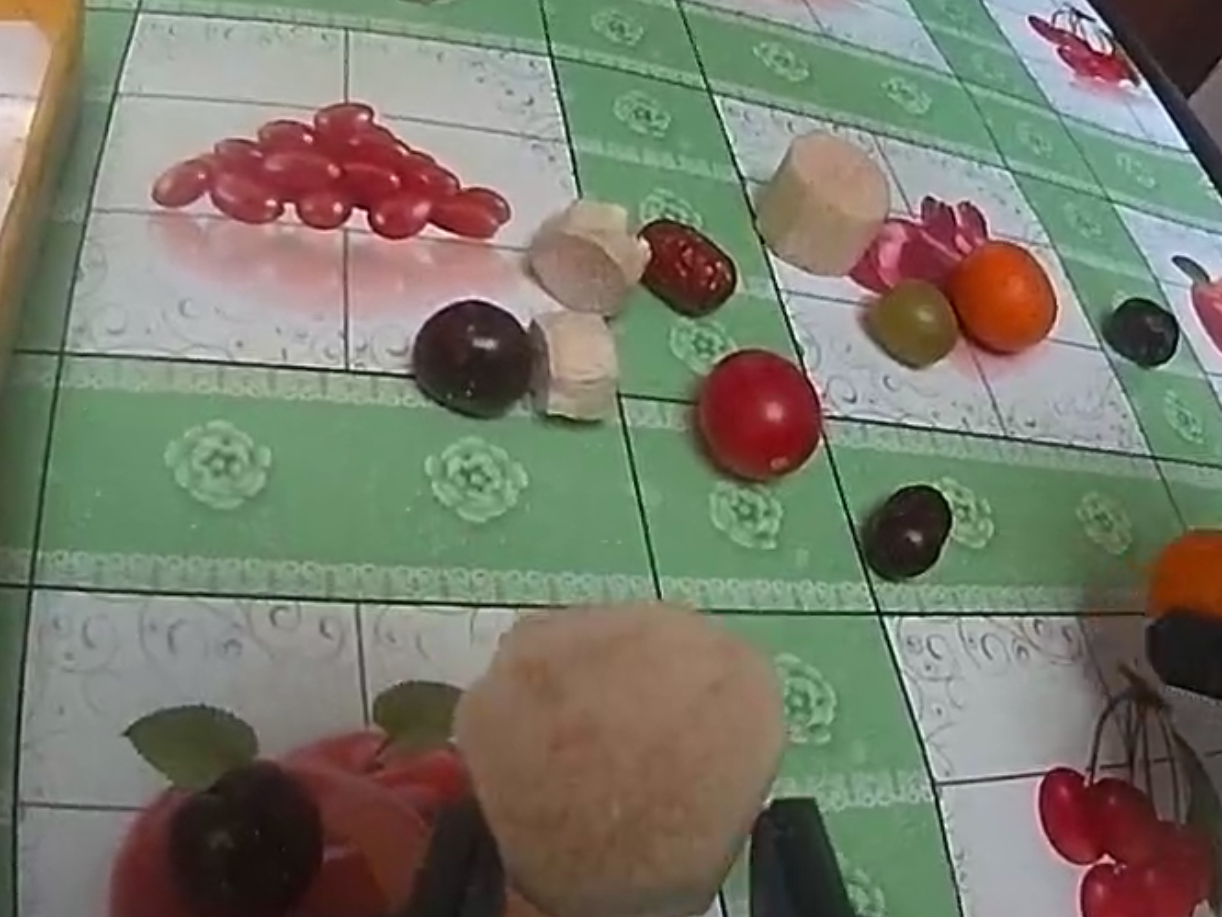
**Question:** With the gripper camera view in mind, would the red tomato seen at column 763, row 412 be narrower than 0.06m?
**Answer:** Yes

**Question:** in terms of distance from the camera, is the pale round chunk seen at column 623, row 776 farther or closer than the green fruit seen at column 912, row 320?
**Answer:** Closer

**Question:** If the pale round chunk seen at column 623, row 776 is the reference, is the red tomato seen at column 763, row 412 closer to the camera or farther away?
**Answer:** Farther

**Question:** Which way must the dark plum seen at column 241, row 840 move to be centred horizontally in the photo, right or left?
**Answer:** Right

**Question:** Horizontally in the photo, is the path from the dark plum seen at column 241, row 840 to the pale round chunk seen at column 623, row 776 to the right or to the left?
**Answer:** Right

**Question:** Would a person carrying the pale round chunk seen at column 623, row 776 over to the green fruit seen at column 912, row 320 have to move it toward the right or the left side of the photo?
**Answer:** Right

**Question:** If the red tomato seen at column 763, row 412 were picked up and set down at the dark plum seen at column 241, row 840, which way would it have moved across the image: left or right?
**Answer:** Left

